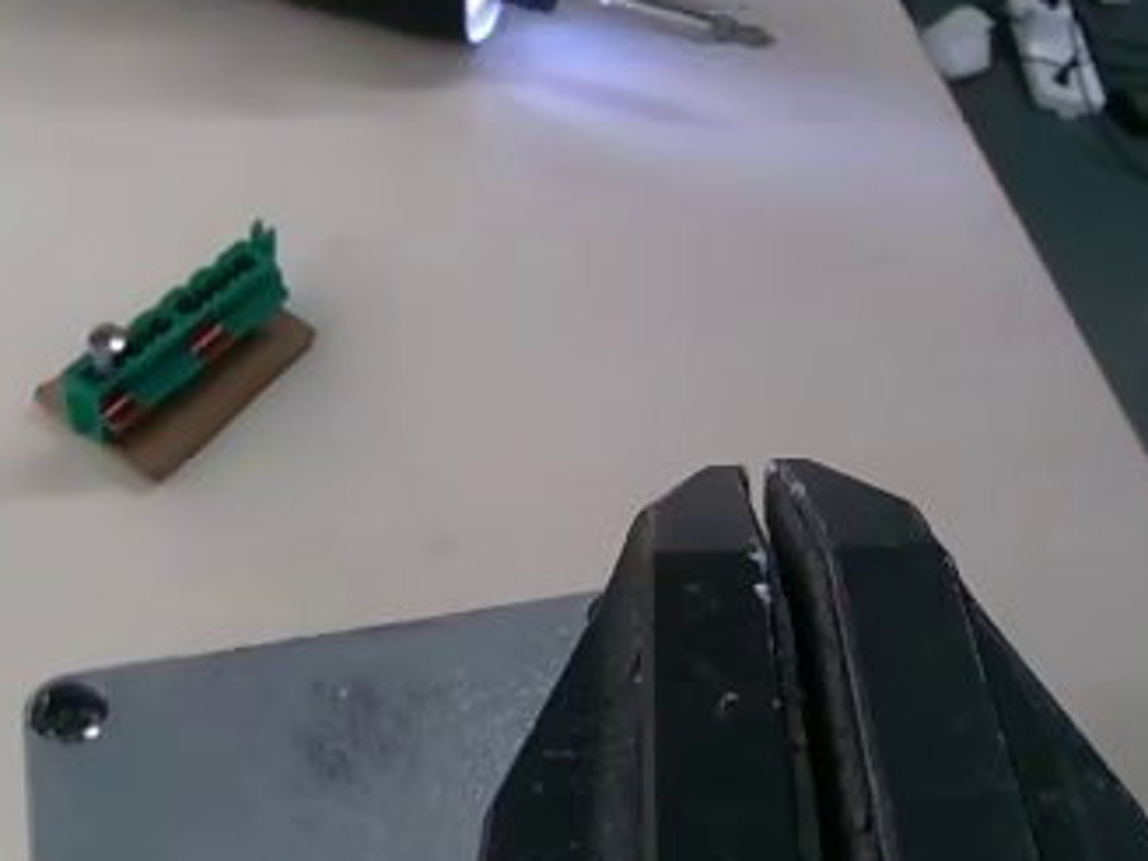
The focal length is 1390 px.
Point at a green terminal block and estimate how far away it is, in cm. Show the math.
Location: (141, 365)
Edges: (65, 414), (274, 266)
Apparent span = √((274 - 65)² + (414 - 266)²) = 256 px
Real span ≈ 4.4 cm
Depth = focal length × real span / apparent span = 1390 × 4.4 / 256 = 23.9 cm
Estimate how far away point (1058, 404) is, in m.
0.29
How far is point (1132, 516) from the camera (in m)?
0.27
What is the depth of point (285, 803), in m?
0.14
